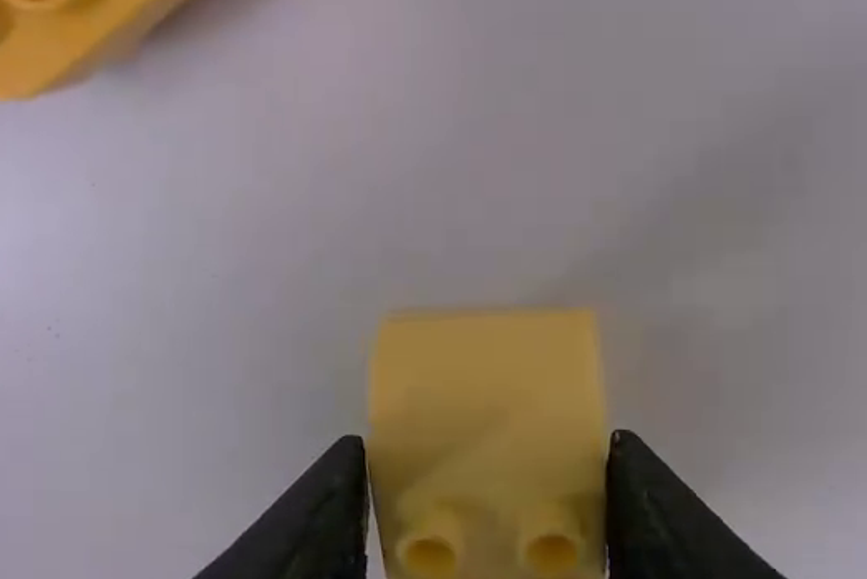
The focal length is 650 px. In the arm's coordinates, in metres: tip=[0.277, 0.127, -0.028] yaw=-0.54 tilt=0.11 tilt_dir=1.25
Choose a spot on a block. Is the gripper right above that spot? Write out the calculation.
Block: at (486, 447)
Going straight down, the gripper lands at: (490, 470)
Gap right in the image ~ -0.001 m
Gap up in the image ~ 0.011 m
Image right, in the arm's axes = (cos(yaw), sin(yaw)) = (cos(-0.54), sin(-0.54)) = (0.858, -0.514)
Image up, in the arm's axes = (-sin(yaw), cos(yaw)) = (0.514, 0.858)
Move = gap right * image right + gap up * image up = -0.001 * (0.858, -0.514) + 0.011 * (0.514, 0.858) = (0.005, 0.010) m
New position = tip + move = (0.277, 0.127) + (0.005, 0.010) = (0.282, 0.137) m
Length of the move = sqrt(0.005**2 + 0.010**2) = 0.011 m
Lined up (within 0.02 m)? 0.011 < 0.02, so yes
